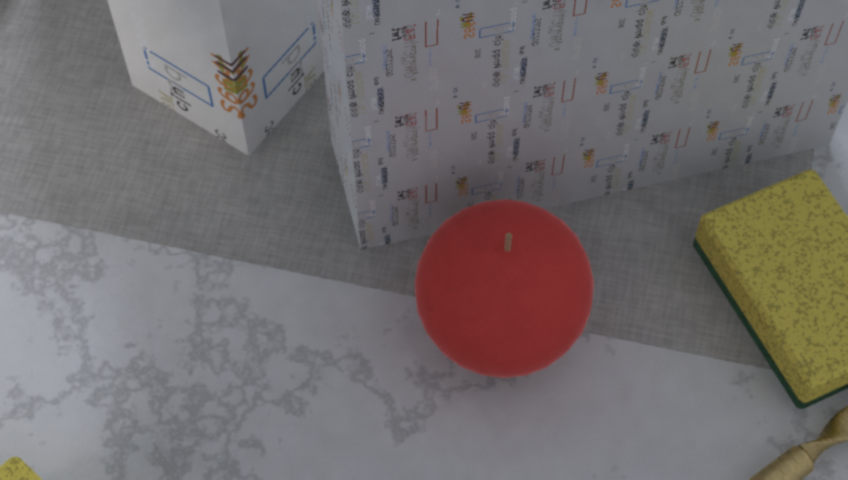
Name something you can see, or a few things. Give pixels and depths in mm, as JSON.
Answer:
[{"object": "sponge", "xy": [786, 280], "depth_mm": 632}]

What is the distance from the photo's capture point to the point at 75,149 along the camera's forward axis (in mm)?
693

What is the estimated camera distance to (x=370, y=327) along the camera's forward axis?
2.133ft

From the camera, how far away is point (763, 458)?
621mm

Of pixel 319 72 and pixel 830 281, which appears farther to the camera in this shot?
pixel 319 72

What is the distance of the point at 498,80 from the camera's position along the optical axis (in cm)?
58.0

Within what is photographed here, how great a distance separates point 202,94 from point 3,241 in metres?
0.109

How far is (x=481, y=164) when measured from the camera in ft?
2.067

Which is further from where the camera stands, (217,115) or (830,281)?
(217,115)

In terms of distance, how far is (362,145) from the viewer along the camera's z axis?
1.951 ft

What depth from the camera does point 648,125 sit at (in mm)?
637

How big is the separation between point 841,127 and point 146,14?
1.034 feet

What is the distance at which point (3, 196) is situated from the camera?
26.82 inches

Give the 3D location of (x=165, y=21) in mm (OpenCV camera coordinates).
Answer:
(-107, -91, 635)

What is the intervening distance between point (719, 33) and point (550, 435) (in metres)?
0.175

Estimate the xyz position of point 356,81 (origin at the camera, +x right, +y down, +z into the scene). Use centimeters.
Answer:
(-2.5, -5.8, 55.7)

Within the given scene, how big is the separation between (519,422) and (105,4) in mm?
288

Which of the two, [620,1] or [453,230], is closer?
[620,1]
